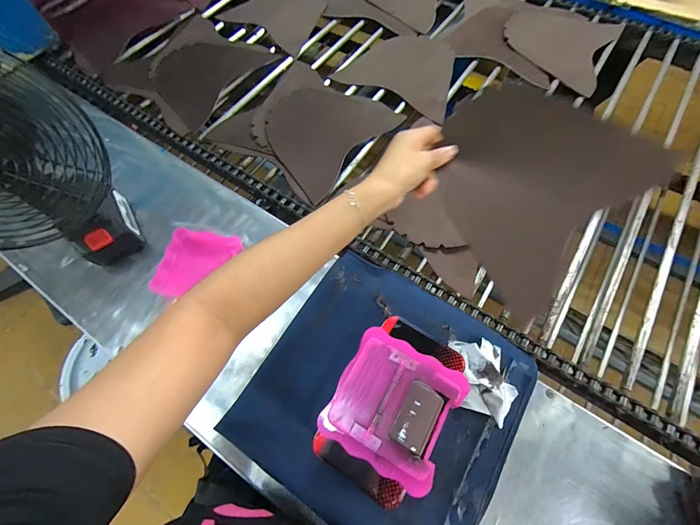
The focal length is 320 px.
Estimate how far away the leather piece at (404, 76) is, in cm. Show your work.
Endpoints: (331, 74), (443, 121)
Physical size: about 25.9 cm
Size in pixels = sqrt((443 - 331)^2 + (121 - 74)^2) = 121 px
Depth = focal length * physical size / size in pixels = 320 * 25.9 / 121 = 68.5 cm
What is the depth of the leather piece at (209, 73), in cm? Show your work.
Endpoints: (183, 123), (266, 49)
Physical size: about 24.2 cm
Size in pixels = sqrt((266 - 183)^2 + (123 - 49)^2) = 111 px
Depth = focal length * physical size / size in pixels = 320 * 24.2 / 111 = 69.8 cm
